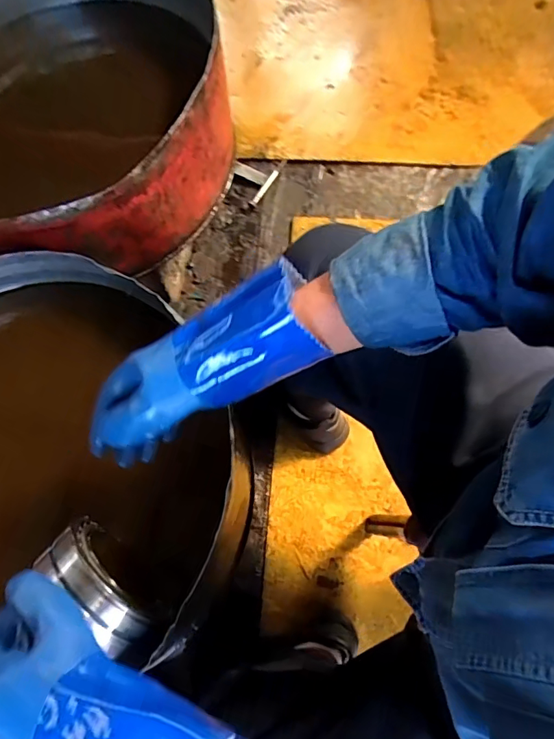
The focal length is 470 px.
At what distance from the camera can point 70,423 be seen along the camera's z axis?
2.167ft

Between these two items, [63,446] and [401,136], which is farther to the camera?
[401,136]

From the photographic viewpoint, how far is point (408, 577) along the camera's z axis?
1.467ft

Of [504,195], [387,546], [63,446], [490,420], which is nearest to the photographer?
[504,195]

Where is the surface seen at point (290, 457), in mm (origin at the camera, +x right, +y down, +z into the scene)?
(21, 167, 871)

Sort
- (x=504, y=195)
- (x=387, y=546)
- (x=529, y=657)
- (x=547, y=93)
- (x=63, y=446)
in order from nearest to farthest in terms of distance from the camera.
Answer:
(x=529, y=657) < (x=504, y=195) < (x=63, y=446) < (x=387, y=546) < (x=547, y=93)

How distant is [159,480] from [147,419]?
0.356 metres

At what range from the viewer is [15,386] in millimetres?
641

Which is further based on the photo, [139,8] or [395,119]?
[395,119]

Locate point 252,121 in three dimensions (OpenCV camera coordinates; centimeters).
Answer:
(-6.1, -53.4, 108.4)

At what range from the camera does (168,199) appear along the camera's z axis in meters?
0.726

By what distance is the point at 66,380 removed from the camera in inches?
25.87

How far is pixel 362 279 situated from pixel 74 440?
1.634 ft

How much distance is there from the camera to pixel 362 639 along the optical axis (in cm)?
74.0

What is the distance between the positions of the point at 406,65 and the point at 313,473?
86.4cm

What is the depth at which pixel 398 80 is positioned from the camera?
1.070 m

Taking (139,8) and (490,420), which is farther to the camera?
(139,8)

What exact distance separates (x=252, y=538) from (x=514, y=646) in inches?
24.34

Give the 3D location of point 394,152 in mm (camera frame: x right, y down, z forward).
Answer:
(233, -437, 1030)

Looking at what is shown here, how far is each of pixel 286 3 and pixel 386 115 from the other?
1.125ft

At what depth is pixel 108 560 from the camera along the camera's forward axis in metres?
0.580

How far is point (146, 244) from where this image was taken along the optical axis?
2.478 ft

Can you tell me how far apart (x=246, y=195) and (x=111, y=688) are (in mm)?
952
